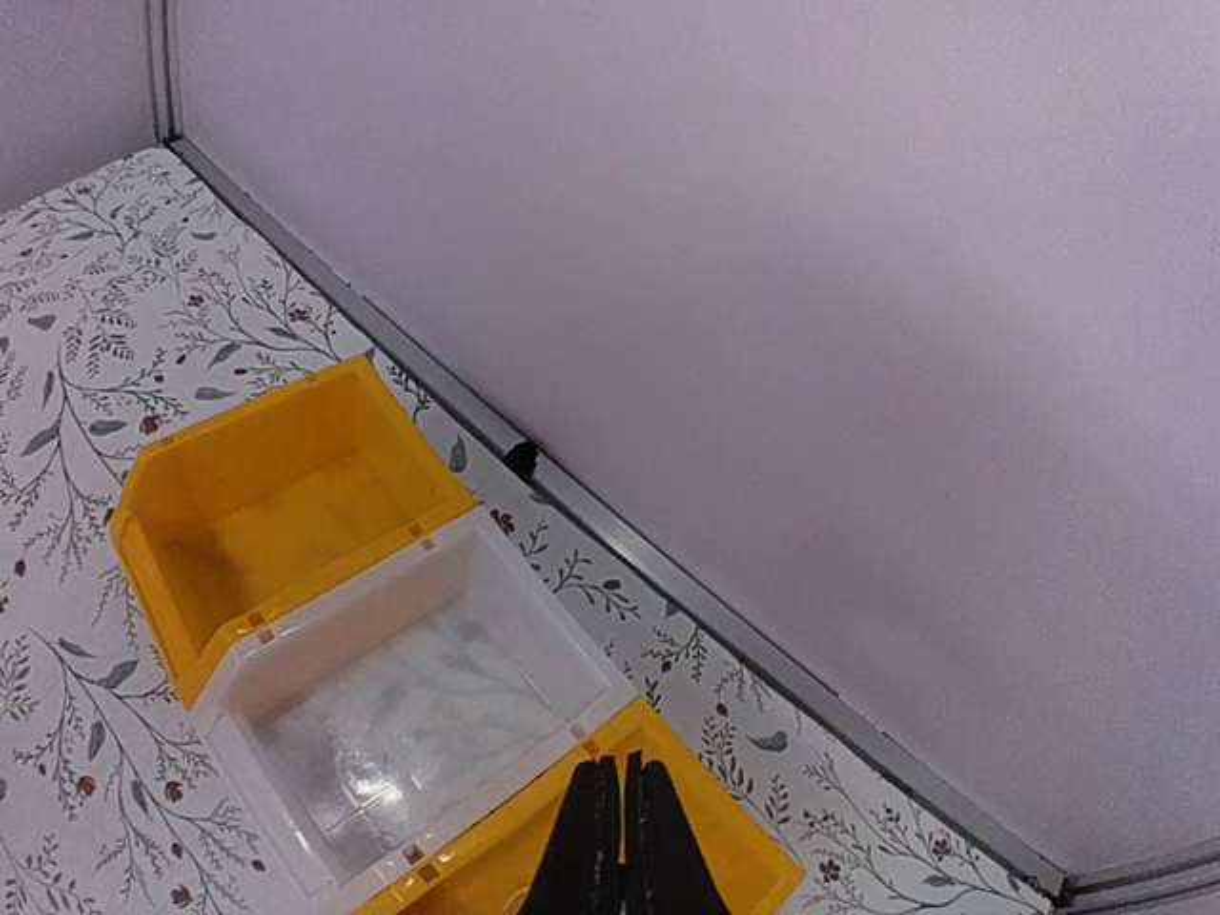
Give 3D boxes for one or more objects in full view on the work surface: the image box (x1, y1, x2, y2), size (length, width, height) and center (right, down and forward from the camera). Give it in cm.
yellow plastic bin: [112, 358, 475, 709]; [17.3, 11.9, 7.9]; [-17.7, 4.2, 31.5] cm

